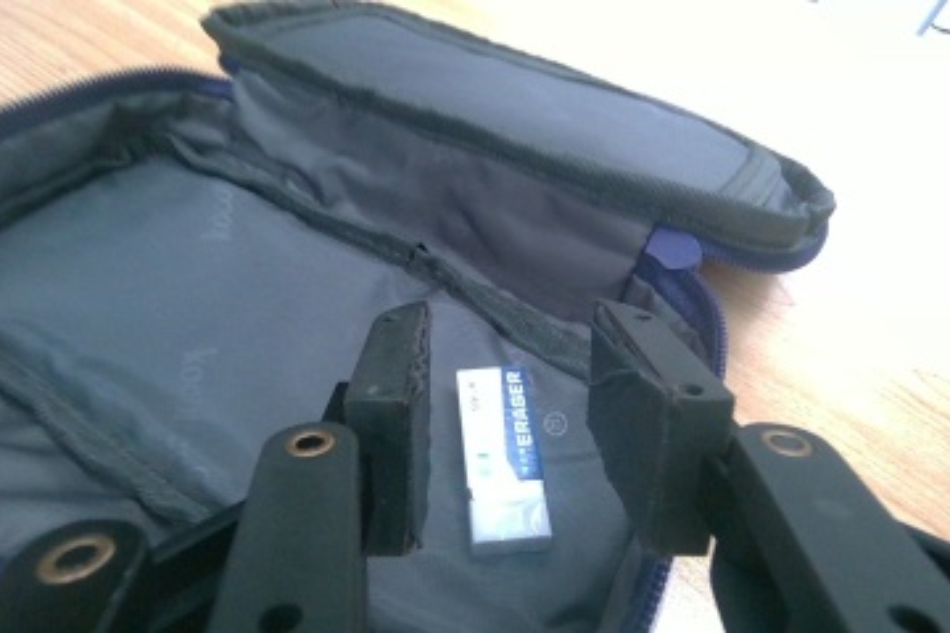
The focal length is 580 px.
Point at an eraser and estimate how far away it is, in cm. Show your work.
Pixel: (505, 462)
Endpoints: (495, 366), (511, 548)
Size in pixels = √((511 - 495)² + (548 - 366)²) = 183 px
True size ≈ 4.4 cm
Depth = focal length · true size / size in pixels = 580 · 4.4 / 183 = 13.9 cm
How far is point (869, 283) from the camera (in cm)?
19.3
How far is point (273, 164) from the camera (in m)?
0.197
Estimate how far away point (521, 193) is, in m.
0.164
